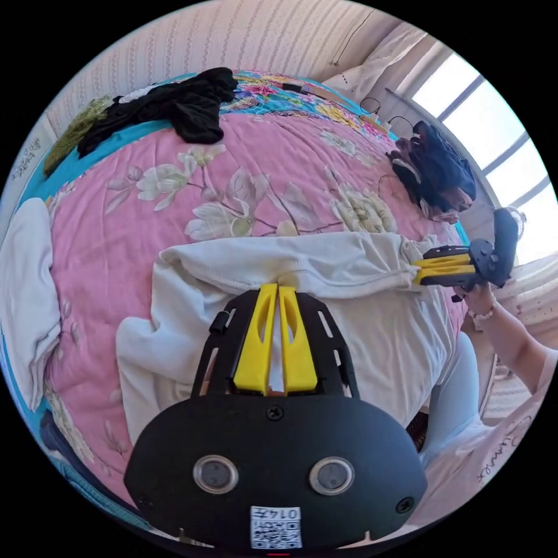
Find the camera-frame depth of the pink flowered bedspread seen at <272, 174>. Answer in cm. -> 27.7
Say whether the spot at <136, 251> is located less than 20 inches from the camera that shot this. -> Yes.
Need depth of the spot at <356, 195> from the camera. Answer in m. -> 0.332
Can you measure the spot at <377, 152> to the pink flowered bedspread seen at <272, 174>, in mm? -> 555
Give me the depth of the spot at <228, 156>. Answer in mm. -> 258
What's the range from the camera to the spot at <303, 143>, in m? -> 0.330
